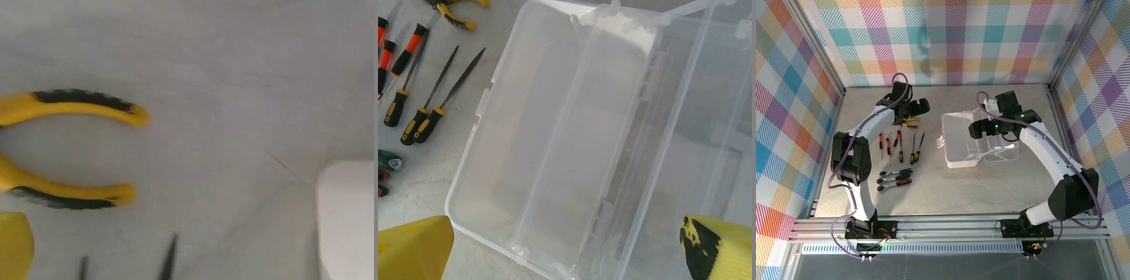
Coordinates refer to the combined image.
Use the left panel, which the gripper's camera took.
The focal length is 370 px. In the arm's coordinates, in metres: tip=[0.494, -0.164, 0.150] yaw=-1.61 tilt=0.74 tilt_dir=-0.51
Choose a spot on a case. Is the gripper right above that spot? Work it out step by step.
Case: pixel (353, 232)
Going straight down, the gripper lands at: (132, 197)
Offset right in the picture ≈ 0.128 m
Offset up in the picture ≈ -0.025 m
Picture right, in the arm's axes = (cos(yaw), sin(yaw)) = (cos(-1.61), sin(-1.61)) = (-0.039, -0.999)
Picture up, in the arm's axes = (-sin(yaw), cos(yaw)) = (0.999, -0.039)
Move = offset right × picture right + offset up × picture up = 0.128 × (-0.039, -0.999) + (-0.025) × (0.999, -0.039) = (-0.030, -0.127) m
Target = tip + move = (0.494, -0.164) + (-0.030, -0.127) = (0.464, -0.291) m
Length of the move = √((-0.030)² + (-0.127)²) = 0.130 m
Lined up (within 0.02 m)? 0.130 ≥ 0.02, so no
